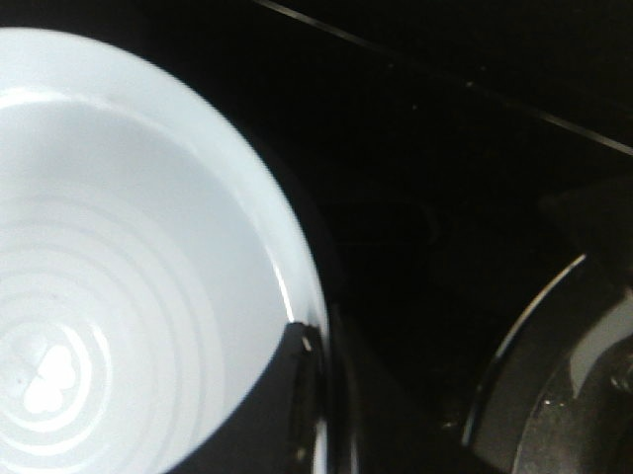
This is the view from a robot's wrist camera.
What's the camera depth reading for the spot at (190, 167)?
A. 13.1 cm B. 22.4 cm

A

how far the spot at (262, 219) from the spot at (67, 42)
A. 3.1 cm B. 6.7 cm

B

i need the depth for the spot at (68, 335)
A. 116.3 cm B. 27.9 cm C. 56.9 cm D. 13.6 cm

D

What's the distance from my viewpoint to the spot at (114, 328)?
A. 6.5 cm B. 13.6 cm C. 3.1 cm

B

